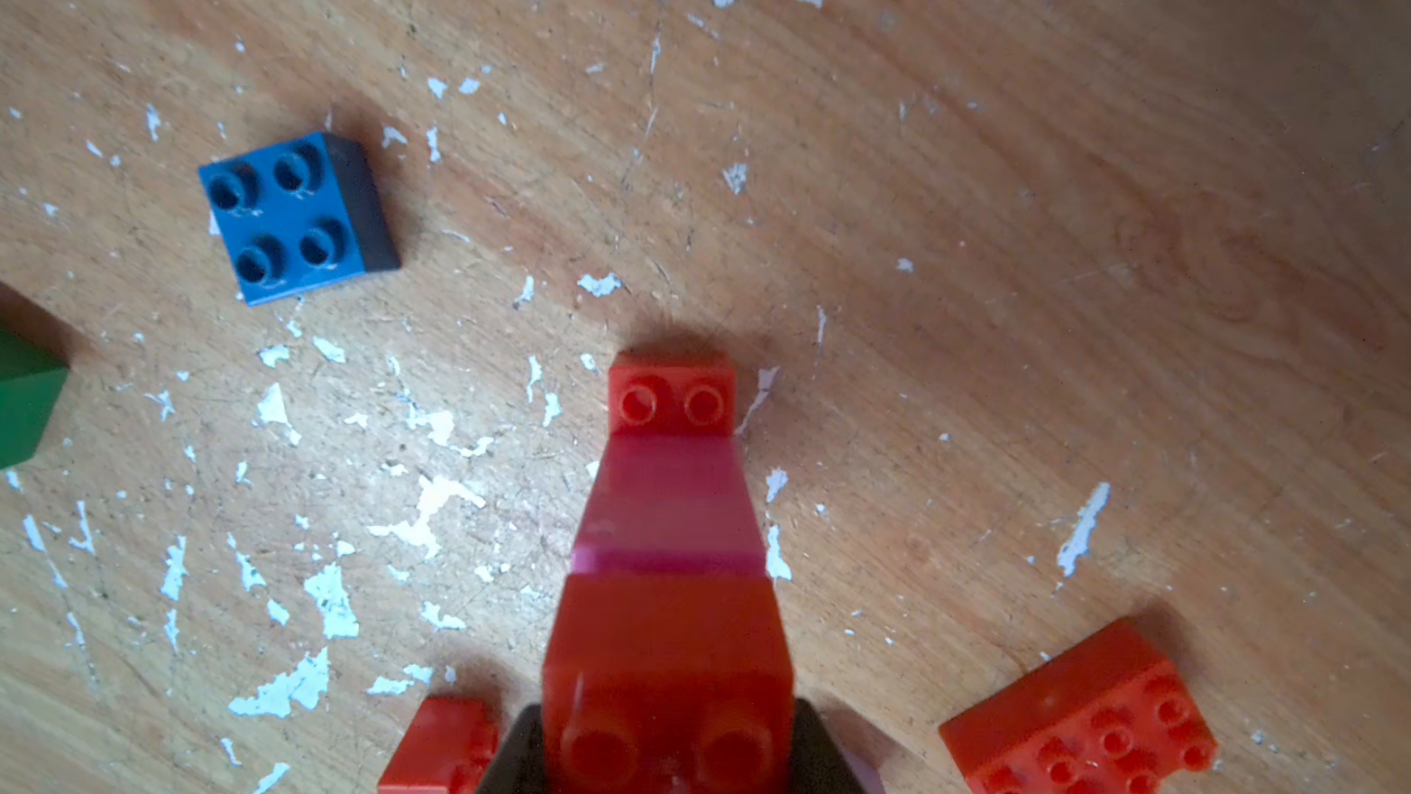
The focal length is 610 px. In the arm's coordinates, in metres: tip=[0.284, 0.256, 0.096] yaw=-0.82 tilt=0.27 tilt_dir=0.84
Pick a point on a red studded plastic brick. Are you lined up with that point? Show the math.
Red studded plastic brick: pixel (668, 685)
Going straight down, the gripper lands at: (671, 736)
Error right in the image ≈ 0.001 m
Error up in the image ≈ 0.024 m
Image right, in the arm's axes = (cos(yaw), sin(yaw)) = (cos(-0.82), sin(-0.82)) = (0.682, -0.731)
Image up, in the arm's axes = (-sin(yaw), cos(yaw)) = (0.731, 0.682)
Move = error right × image right + error up × image up = 0.001 × (0.682, -0.731) + 0.024 × (0.731, 0.682) = (0.018, 0.016) m
Goal = tip + move = (0.284, 0.256) + (0.018, 0.016) = (0.302, 0.272) m
Distance to move = √(0.018² + 0.016²) = 0.024 m
Lined up (within 0.02 m)? 0.024 ≥ 0.02, so no
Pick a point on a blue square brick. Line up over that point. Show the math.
Blue square brick: pixel (294, 214)
Going straight down, the gripper lands at: (671, 736)
Error right in the image ≈ -0.091 m
Error up in the image ≈ 0.077 m
Image right, in the arm's axes = (cos(yaw), sin(yaw)) = (cos(-0.82), sin(-0.82)) = (0.682, -0.731)
Image up, in the arm's axes = (-sin(yaw), cos(yaw)) = (0.731, 0.682)
Move = error right × image right + error up × image up = -0.091 × (0.682, -0.731) + 0.077 × (0.731, 0.682) = (-0.006, 0.119) m
Goal = tip + move = (0.284, 0.256) + (-0.006, 0.119) = (0.278, 0.375) m
Distance to move = √((-0.006)² + 0.119²) = 0.119 m
Lined up already (within 0.02 m)? 0.119 ≥ 0.02, so no
